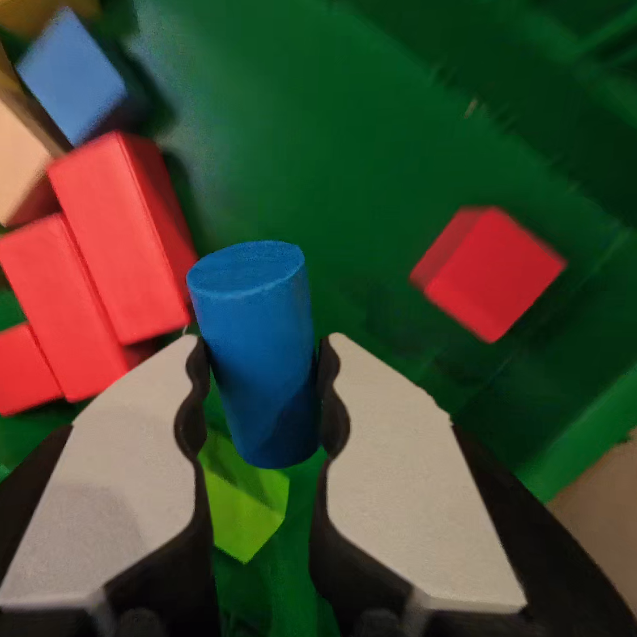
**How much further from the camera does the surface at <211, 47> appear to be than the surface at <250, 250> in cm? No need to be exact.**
4 centimetres

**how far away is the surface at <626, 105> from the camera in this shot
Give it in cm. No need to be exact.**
12 centimetres

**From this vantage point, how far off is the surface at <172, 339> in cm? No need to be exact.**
18 centimetres

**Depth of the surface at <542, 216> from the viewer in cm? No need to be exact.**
18 centimetres

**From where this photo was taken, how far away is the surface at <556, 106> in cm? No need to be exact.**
14 centimetres

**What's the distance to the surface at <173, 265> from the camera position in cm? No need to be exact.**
15 centimetres

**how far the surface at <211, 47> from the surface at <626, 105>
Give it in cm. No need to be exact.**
12 centimetres

